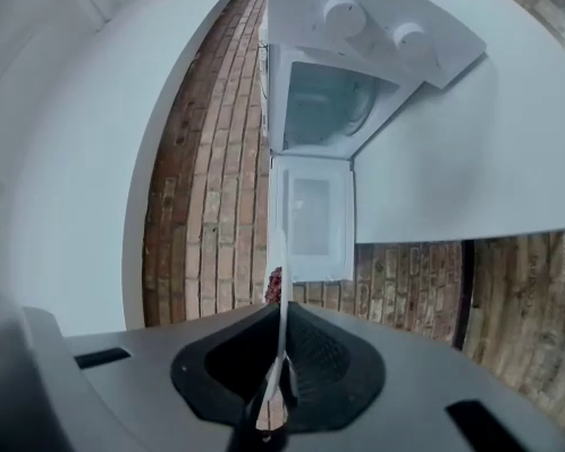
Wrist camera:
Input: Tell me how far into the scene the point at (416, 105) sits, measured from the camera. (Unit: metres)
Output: It's roughly 0.208 metres from the lens.
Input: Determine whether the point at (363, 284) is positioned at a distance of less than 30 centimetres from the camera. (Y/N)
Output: N
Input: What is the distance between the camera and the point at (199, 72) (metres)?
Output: 0.611 metres.
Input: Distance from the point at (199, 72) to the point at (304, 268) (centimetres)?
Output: 99.2 centimetres
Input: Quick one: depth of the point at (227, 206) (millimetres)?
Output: I'd estimate 565 millimetres.
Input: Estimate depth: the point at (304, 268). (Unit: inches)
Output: It's 18.1 inches away.
